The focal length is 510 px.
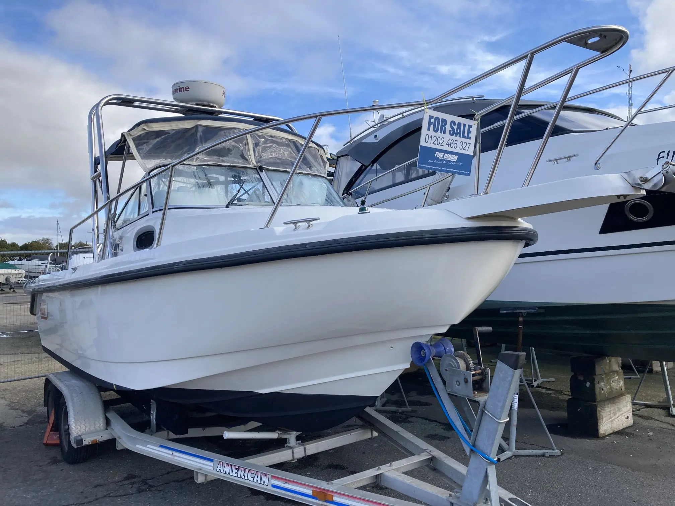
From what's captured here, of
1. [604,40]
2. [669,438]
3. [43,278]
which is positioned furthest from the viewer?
[43,278]

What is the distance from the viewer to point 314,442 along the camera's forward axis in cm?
308

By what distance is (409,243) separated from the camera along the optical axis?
2408 millimetres

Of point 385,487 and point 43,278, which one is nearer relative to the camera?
point 385,487

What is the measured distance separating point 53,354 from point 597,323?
4799mm

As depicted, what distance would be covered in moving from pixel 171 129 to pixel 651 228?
357 cm

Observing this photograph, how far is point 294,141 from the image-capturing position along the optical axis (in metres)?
4.16

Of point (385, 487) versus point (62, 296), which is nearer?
point (385, 487)

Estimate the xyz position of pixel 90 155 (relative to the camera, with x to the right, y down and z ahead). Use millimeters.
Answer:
(-2085, -827, 4281)

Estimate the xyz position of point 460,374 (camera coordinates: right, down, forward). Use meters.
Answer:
(0.59, 0.58, 2.44)

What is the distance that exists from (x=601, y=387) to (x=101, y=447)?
13.4 feet

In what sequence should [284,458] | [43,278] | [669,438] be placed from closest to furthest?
1. [284,458]
2. [669,438]
3. [43,278]

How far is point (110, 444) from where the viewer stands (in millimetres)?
4191

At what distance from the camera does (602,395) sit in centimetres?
415

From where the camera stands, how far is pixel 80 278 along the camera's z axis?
3.54m

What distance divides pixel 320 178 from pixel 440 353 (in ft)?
6.37

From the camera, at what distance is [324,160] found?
4520mm

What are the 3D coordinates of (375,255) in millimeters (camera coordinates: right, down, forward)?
(181, 10, 2432)

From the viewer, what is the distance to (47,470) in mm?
3619

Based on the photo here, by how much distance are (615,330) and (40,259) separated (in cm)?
1474

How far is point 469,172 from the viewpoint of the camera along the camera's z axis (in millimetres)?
2492

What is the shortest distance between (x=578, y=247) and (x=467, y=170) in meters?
1.95

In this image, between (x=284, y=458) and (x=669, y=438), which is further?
(x=669, y=438)
